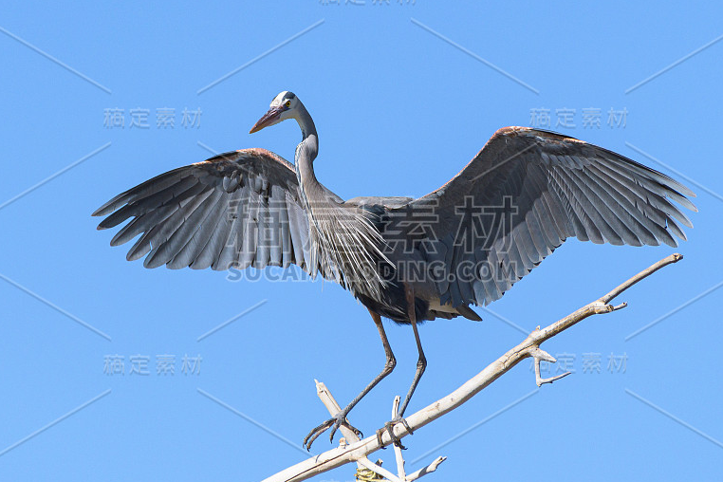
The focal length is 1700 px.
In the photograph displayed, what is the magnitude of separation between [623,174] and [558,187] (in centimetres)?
65

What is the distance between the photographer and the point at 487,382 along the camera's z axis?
1131 cm

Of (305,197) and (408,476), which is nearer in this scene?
(408,476)

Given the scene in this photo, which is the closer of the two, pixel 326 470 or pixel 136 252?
pixel 326 470

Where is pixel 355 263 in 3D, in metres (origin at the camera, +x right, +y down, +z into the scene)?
(-0.05, 0.18, 13.98)

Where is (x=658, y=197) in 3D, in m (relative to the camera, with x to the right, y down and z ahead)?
(2.37, -0.34, 13.54)

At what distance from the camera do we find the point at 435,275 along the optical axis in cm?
1422

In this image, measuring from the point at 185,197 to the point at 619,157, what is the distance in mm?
4636

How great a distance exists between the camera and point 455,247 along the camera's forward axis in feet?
47.4

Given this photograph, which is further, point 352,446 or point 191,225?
point 191,225

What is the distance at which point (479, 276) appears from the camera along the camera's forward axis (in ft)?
47.3

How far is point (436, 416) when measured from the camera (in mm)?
11757

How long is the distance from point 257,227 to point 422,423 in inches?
189

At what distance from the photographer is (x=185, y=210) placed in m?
16.2

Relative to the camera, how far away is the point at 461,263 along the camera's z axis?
14458mm

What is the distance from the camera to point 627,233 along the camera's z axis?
1372 centimetres

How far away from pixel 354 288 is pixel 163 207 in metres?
2.64

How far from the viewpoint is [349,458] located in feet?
40.6

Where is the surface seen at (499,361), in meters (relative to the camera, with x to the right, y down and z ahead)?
(0.91, 0.79, 11.22)

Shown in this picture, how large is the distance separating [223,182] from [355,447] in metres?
4.39

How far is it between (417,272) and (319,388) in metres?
1.28
